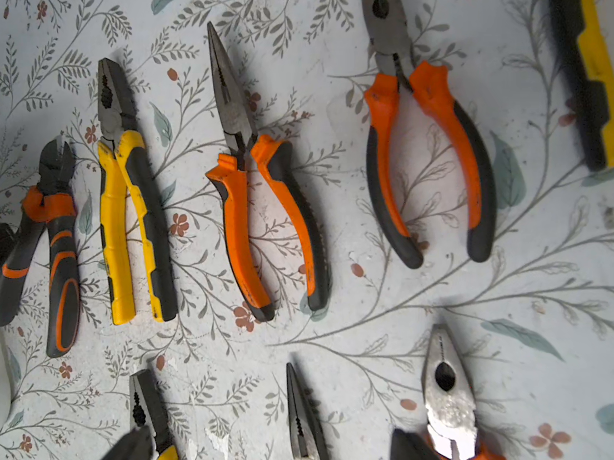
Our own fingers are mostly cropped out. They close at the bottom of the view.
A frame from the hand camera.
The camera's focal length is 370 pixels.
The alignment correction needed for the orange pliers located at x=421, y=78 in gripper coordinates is 68 mm to the right and 73 mm up.
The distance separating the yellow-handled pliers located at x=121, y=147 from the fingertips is 221 mm.
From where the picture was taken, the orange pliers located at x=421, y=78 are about 177 mm away.
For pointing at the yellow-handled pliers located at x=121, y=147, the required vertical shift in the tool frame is up.
